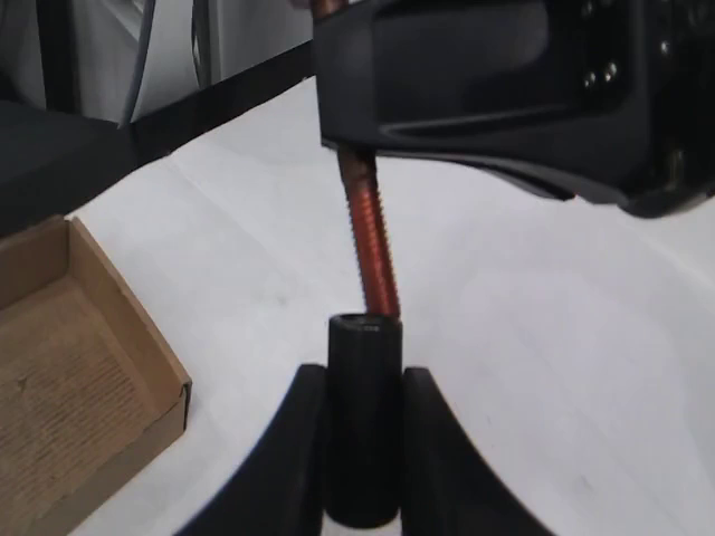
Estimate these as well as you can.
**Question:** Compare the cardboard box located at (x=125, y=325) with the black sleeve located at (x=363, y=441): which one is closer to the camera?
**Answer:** The black sleeve

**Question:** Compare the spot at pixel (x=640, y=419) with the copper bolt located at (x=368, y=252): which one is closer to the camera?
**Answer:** The copper bolt located at (x=368, y=252)

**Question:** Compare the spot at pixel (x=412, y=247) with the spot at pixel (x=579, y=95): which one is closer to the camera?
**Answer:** The spot at pixel (x=579, y=95)

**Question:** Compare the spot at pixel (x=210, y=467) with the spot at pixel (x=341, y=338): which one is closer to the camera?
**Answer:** The spot at pixel (x=341, y=338)

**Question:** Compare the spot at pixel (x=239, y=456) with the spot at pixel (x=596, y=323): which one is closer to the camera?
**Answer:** The spot at pixel (x=239, y=456)

